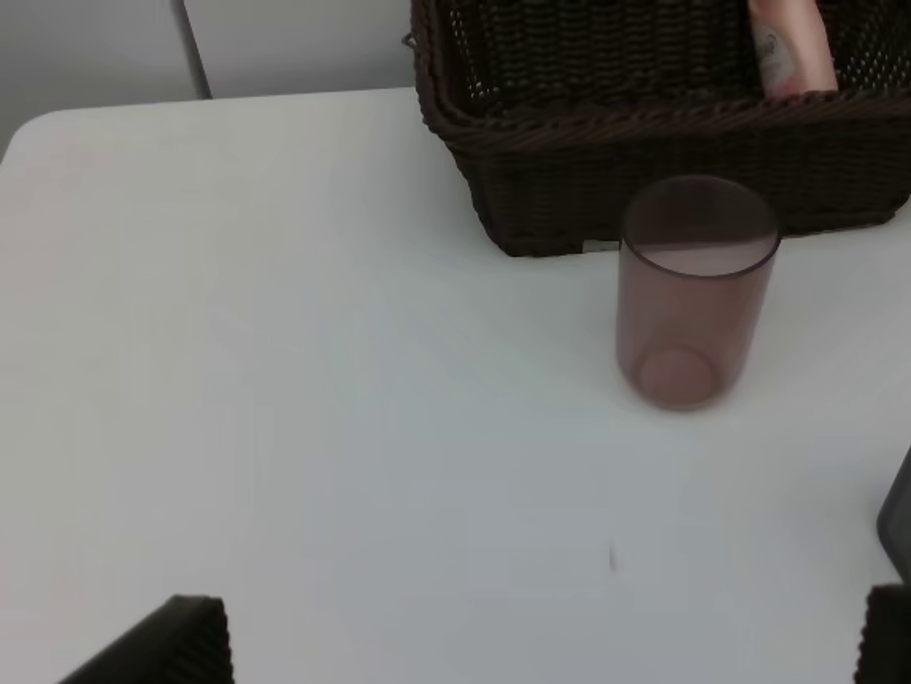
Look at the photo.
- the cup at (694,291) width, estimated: 0.064 m
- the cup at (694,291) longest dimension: 0.115 m
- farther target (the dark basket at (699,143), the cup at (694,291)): The dark basket
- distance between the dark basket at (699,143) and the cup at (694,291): 0.124 m
